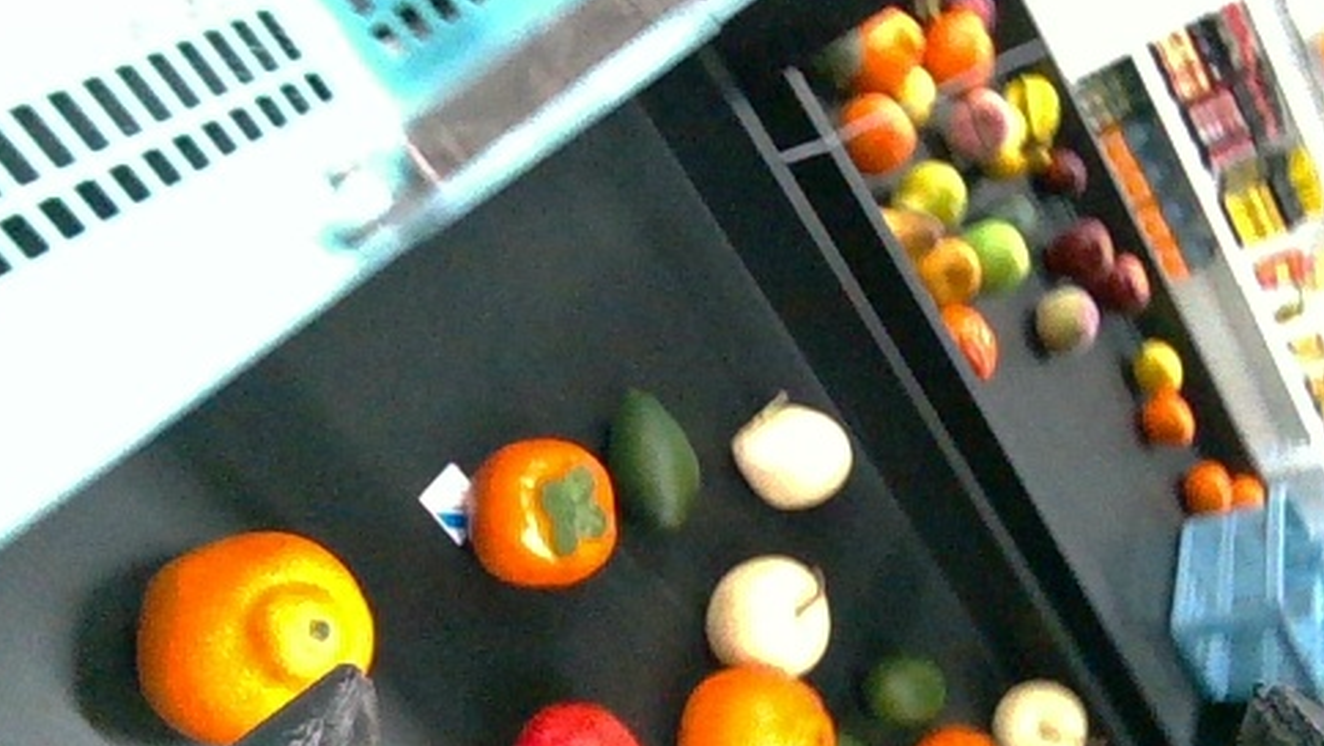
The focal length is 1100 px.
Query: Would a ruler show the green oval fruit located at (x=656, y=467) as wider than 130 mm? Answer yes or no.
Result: no
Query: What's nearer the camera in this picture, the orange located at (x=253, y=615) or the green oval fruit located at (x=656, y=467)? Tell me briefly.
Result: The orange, I think.
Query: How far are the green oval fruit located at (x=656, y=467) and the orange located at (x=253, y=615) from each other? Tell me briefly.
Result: 315 mm
